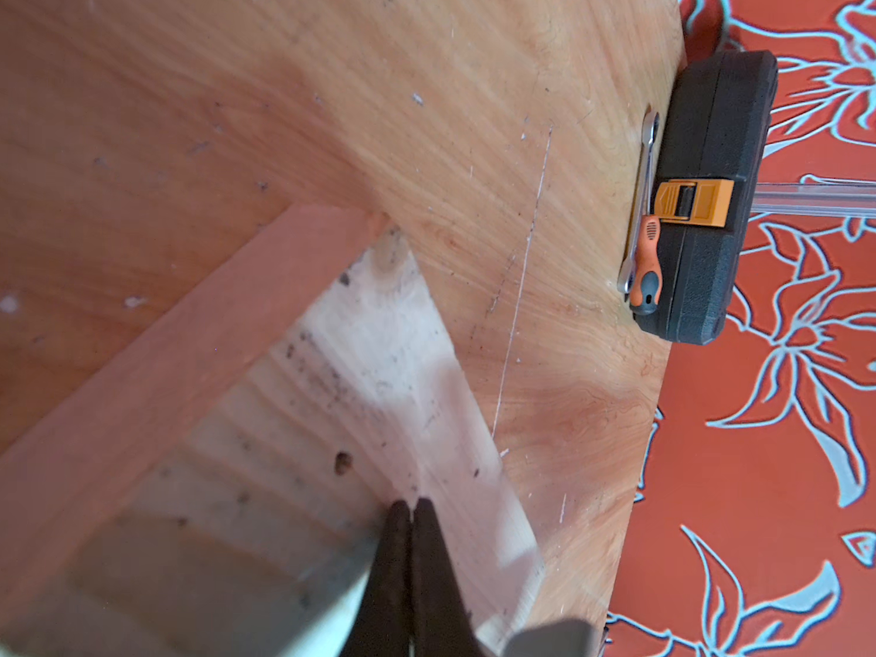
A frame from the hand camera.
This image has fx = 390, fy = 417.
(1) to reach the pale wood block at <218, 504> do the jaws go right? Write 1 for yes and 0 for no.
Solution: 0
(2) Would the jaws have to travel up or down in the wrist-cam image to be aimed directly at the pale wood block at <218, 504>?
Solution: up
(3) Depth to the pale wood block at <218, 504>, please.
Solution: approx. 0.059 m
